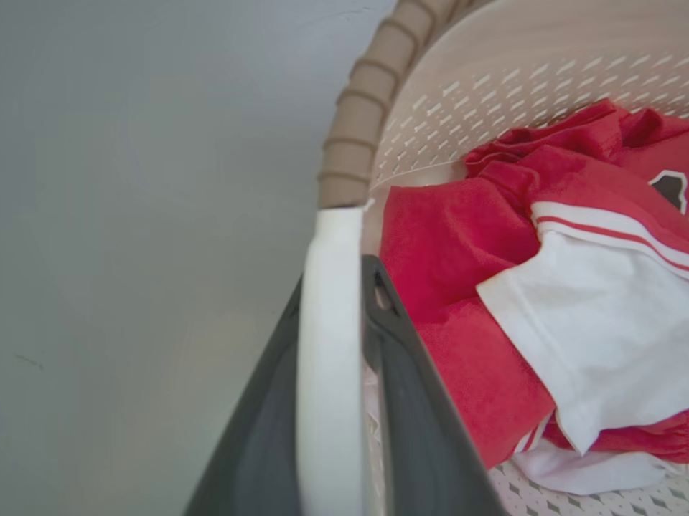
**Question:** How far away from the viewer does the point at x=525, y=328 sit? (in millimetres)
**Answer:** About 158 mm.

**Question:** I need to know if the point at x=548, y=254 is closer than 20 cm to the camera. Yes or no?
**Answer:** Yes

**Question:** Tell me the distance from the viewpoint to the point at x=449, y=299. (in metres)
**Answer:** It's about 0.172 m away.

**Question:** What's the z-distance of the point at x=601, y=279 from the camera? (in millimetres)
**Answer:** 160 mm from the camera.

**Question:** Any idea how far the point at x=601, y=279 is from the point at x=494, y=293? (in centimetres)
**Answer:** Approximately 5.0 cm.

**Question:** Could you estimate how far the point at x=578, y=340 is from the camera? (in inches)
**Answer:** The depth is 6.3 in.

